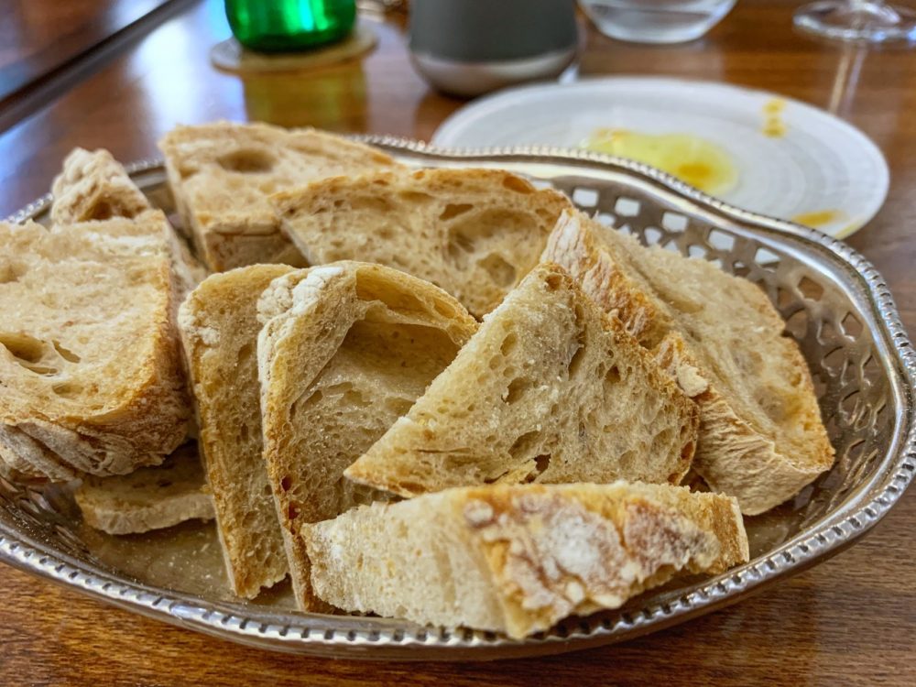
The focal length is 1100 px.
### Which is the closer of the two, the bread slice at x=518, y=551 or the white ceramic plate?
the bread slice

### Please tell me how long the bread slice at x=518, y=551 is. Answer in meters.
0.092 m

### what length is the white ceramic plate
Answer in meters.
0.171 m

